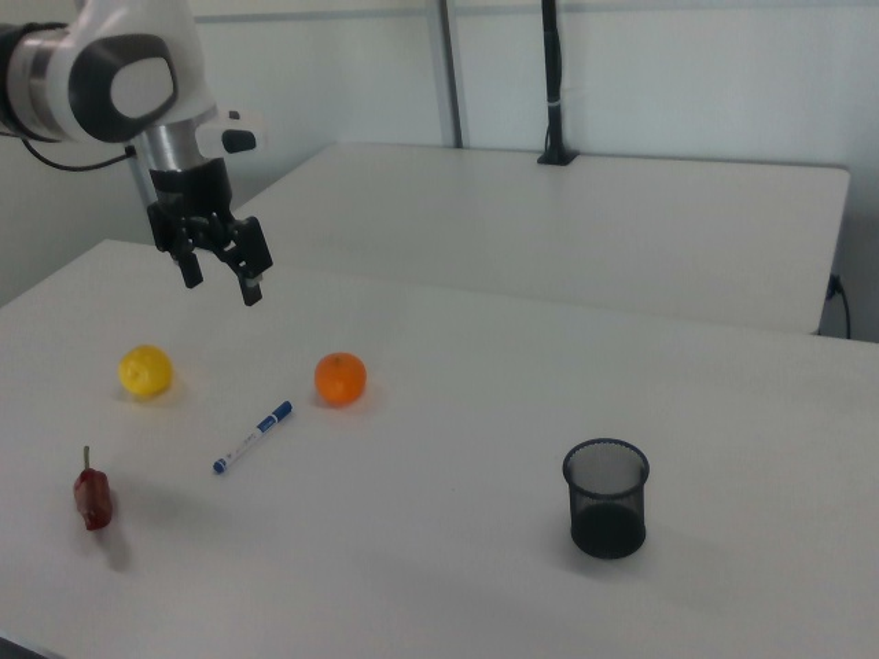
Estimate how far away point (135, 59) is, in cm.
70.6
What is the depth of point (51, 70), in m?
0.69
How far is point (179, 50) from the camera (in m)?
0.77
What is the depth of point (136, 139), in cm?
81.2
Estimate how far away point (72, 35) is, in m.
0.70
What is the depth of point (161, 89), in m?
0.74
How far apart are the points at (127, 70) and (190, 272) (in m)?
0.30
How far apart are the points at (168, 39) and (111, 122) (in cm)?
10.4
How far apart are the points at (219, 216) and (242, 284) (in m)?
0.08
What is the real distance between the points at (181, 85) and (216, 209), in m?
0.13
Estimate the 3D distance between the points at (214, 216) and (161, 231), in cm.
10.0
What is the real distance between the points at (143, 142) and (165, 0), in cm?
13.5
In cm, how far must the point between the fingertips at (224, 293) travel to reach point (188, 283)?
4.6
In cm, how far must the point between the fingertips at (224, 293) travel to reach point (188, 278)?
4.7
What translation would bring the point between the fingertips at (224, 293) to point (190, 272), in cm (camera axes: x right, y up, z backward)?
-4.1, 2.4, -0.7
